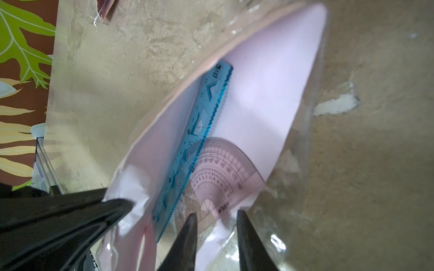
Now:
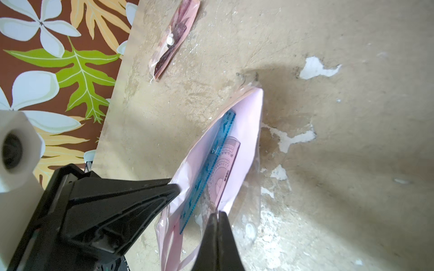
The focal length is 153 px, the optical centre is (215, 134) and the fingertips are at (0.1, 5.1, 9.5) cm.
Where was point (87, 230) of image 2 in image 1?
out of view
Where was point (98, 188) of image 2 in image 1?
out of view
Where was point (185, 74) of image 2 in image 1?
[143, 9]
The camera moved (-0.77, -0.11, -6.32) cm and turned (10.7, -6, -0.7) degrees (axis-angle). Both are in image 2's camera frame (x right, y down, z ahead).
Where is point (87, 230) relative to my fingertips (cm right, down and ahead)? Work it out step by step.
Same point in image 1: out of view, so can't triangulate
Estimated depth ≈ 10.7 cm
Right of the camera ≈ -9.1 cm
Down from the camera ≈ 6.3 cm
Offset = (right, down, depth) - fingertips = (-9.1, 6.3, 10.7) - (0.1, 5.1, 9.5) = (-9.2, 1.2, 1.2) cm
Would the fingertips close on that exact spot? no
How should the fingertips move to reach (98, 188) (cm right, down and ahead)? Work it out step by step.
Same point in image 1: out of view, so can't triangulate
Estimated depth ≈ 12.9 cm
Right of the camera ≈ -10.0 cm
Down from the camera ≈ 4.2 cm
Offset = (right, down, depth) - fingertips = (-10.0, 4.2, 12.9) - (0.1, 5.1, 9.5) = (-10.1, -0.9, 3.4) cm
Would the fingertips close on that exact spot? no
